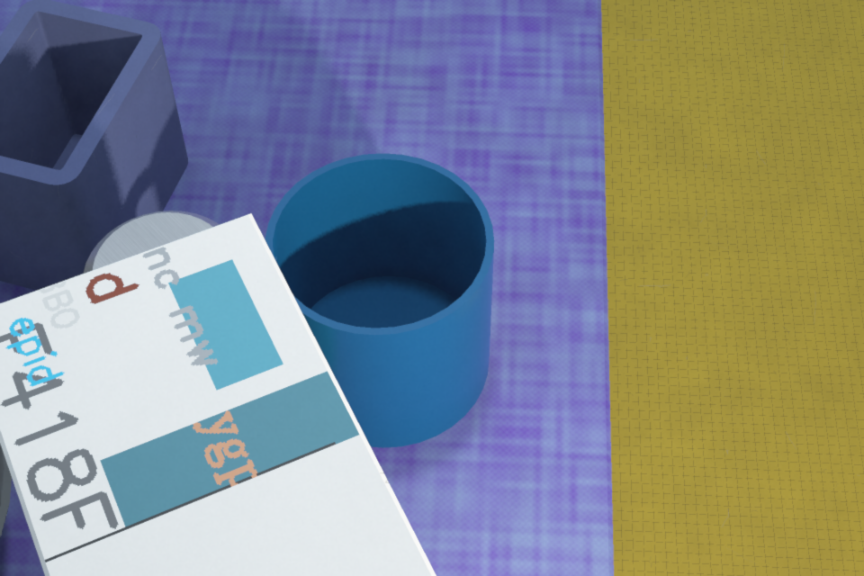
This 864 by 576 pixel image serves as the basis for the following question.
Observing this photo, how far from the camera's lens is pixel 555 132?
0.690 m

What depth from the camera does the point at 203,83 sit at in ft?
2.332

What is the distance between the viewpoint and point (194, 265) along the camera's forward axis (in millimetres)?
284

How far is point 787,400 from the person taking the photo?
152.2 cm

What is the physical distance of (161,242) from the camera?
0.483 metres

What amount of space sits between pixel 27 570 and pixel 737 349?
111.3cm

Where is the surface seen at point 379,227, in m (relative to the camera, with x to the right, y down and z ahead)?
(-0.022, -0.025, 0.608)

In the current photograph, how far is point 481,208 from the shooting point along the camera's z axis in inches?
21.96

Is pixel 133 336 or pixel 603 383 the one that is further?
pixel 603 383

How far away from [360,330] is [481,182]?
168 mm

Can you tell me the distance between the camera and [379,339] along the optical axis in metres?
0.526

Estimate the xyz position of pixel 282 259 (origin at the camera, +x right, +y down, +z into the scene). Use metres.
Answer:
(-0.059, -0.011, 0.573)

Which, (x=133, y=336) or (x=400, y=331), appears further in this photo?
(x=400, y=331)

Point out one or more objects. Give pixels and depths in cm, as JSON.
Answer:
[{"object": "mug", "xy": [389, 274], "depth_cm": 63.5}]

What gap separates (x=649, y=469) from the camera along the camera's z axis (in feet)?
4.843

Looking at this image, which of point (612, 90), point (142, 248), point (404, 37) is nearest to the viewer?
point (142, 248)

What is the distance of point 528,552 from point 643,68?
131.9 cm

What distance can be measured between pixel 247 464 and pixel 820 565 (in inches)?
49.16
